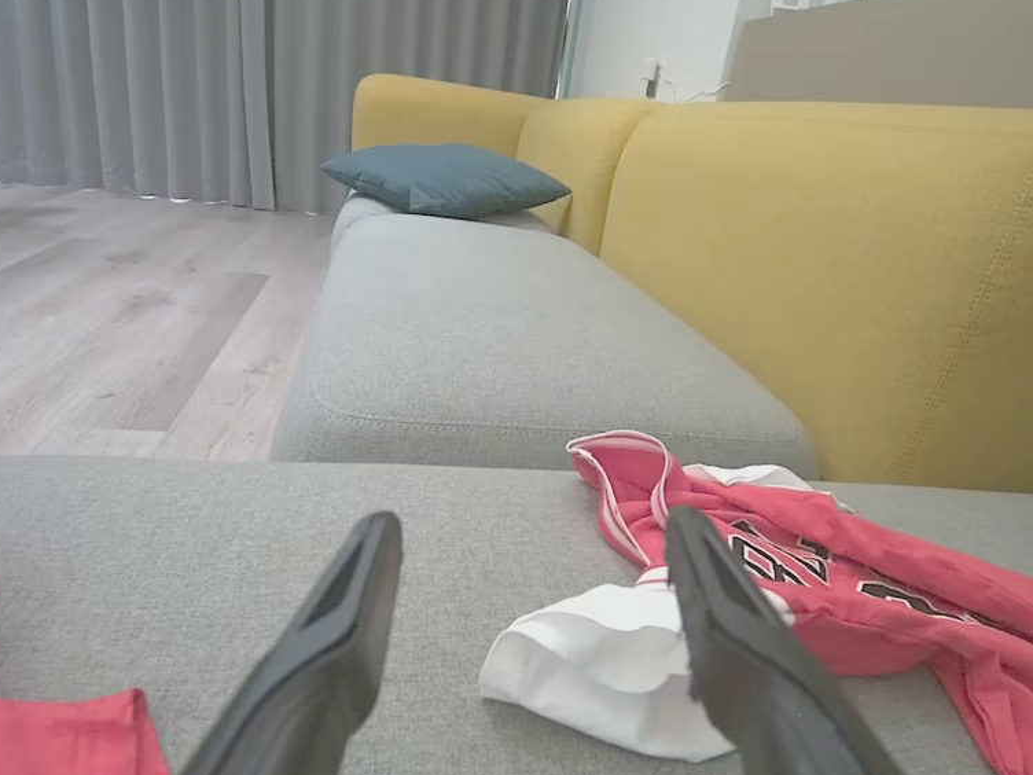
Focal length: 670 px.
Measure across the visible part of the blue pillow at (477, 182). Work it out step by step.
Actual size ≈ 64.9 cm
Edges: (323, 168), (569, 191)
Apparent size = √((569 − 323)² + (191 − 168)²) = 247 px
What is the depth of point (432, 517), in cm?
38.2
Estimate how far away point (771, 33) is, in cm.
151.0
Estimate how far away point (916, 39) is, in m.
1.07
